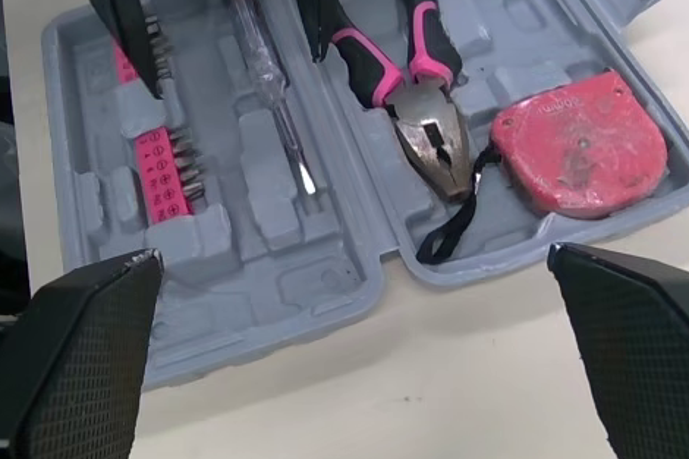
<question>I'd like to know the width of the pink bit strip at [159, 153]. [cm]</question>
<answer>1.7cm</answer>
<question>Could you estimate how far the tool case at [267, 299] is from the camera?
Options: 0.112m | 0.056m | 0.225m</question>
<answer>0.225m</answer>
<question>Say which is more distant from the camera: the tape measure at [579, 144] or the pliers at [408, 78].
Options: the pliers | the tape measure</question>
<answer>the pliers</answer>
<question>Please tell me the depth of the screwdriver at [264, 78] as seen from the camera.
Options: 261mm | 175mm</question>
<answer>261mm</answer>
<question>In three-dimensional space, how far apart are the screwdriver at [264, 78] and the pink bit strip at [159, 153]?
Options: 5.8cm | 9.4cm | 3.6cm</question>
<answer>5.8cm</answer>
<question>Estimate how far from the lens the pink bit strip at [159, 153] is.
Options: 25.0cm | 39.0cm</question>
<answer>25.0cm</answer>
